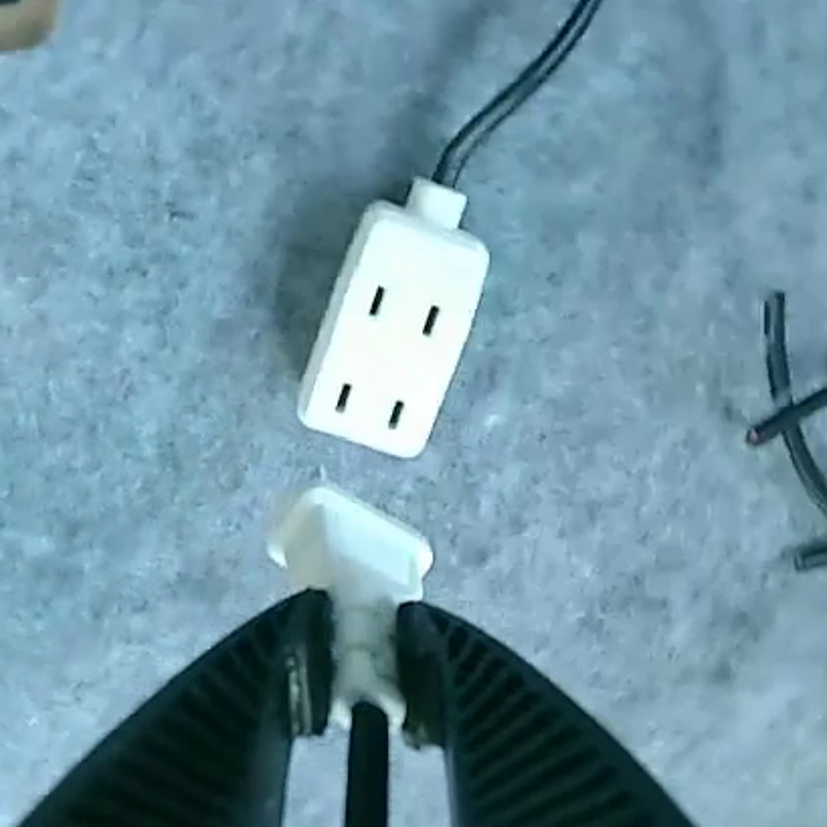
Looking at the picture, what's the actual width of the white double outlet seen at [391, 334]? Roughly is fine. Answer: around 3 centimeters
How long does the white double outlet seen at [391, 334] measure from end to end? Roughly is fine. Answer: around 6 centimeters
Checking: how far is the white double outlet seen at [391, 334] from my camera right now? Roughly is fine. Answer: around 19 centimeters
